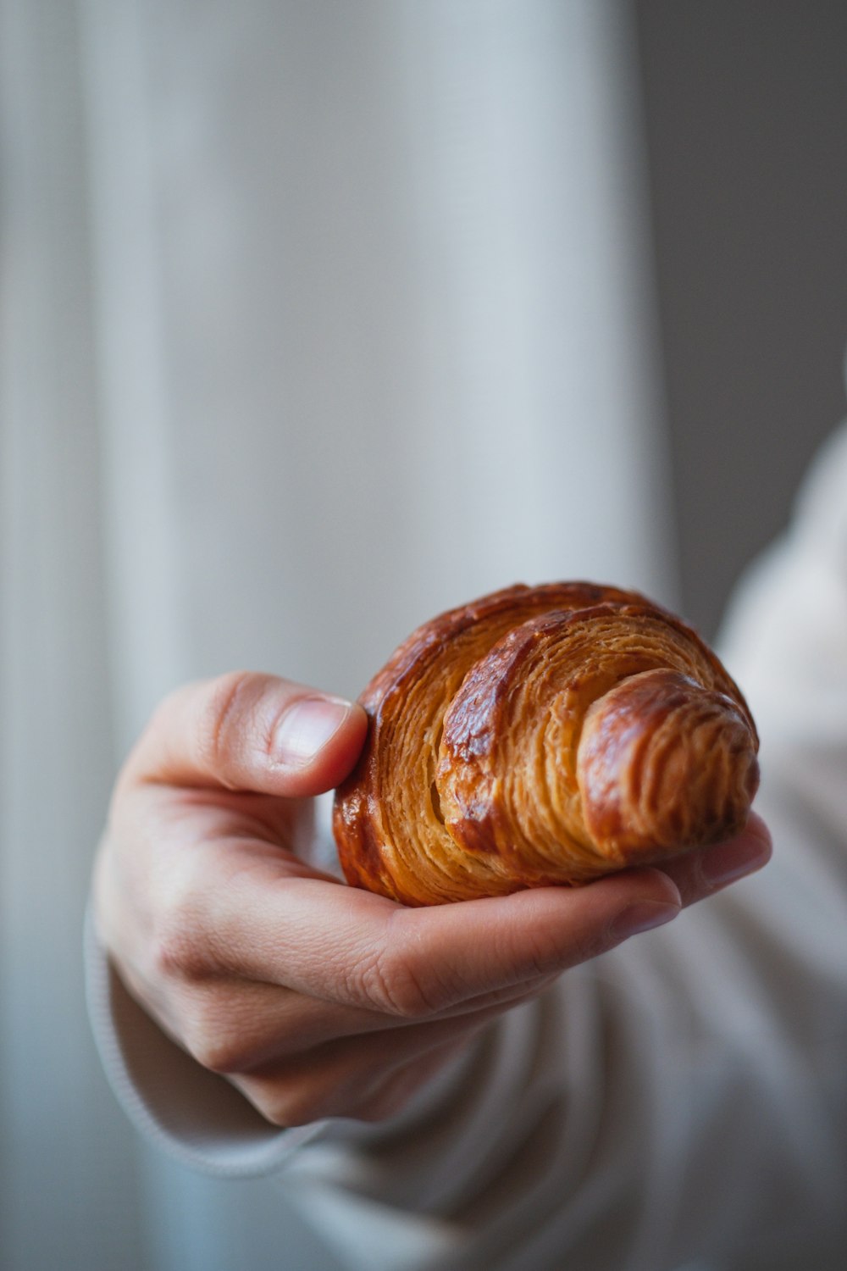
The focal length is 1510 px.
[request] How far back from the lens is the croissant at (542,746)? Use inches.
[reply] It's roughly 11.9 in from the lens.
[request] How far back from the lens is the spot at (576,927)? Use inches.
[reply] It's roughly 11.9 in from the lens.
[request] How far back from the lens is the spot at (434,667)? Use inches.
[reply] It's roughly 13.2 in from the lens.
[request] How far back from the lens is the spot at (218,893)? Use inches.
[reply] It's roughly 14.2 in from the lens.
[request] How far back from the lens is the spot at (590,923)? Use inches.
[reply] It's roughly 11.9 in from the lens.
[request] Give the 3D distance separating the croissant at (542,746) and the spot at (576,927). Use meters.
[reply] Straight line: 0.037 m.
